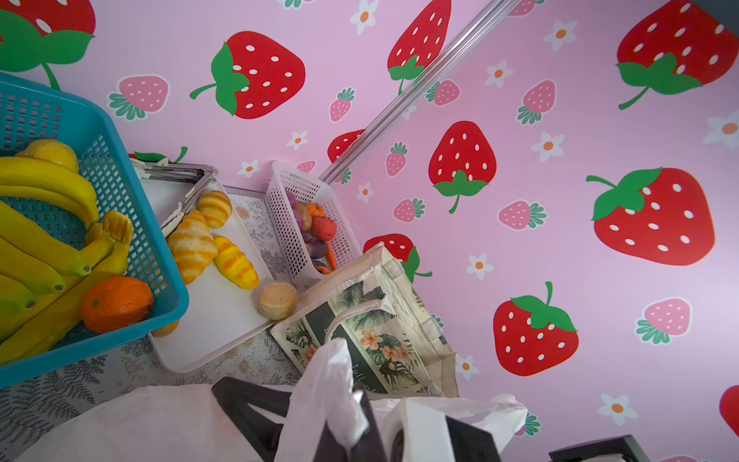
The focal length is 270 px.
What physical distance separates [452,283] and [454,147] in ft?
1.14

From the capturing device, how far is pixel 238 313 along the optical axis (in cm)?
50.7

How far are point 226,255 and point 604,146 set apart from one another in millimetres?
818

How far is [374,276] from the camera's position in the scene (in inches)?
18.17

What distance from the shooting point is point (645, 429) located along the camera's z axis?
586mm

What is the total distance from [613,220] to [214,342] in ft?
2.69

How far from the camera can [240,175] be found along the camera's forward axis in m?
0.71

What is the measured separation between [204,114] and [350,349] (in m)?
0.51

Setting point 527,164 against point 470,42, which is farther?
point 470,42

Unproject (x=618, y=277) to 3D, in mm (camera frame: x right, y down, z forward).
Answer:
(522, 93, 607)

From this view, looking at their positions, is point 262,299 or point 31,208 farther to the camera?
point 262,299

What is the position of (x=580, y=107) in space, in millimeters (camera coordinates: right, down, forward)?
(462, -252, 643)

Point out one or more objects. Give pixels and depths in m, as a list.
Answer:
- floral canvas tote [377,307]: 0.447 m

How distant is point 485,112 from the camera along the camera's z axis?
0.73m

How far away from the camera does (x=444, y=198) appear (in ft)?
2.53

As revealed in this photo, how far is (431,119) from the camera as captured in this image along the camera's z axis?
795mm

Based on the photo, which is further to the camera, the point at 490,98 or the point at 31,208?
the point at 490,98

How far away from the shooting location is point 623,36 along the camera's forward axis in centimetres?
61.6
